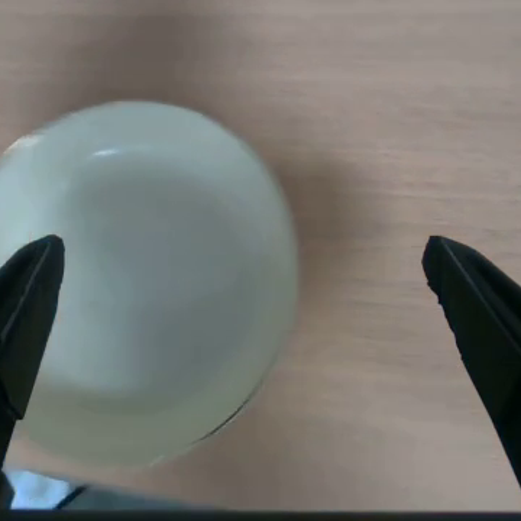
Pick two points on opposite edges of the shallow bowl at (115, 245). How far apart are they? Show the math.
Actual size ≈ 15.1 cm
Edges: (52, 122), (211, 433)
Size in pixels = √((211 - 52)² + (433 - 122)²) = 349 px
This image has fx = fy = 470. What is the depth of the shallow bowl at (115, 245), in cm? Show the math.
Distance = focal length × actual size / size in pixels = 470 × 15.1 / 349 = 20.3 cm
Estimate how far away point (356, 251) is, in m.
0.21
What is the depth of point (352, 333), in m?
0.20
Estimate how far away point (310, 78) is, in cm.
21.9
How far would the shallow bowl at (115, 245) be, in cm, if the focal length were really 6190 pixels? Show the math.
Distance = focal length × actual size / size in pixels = 6190 × 15.1 / 349 = 267.8 cm
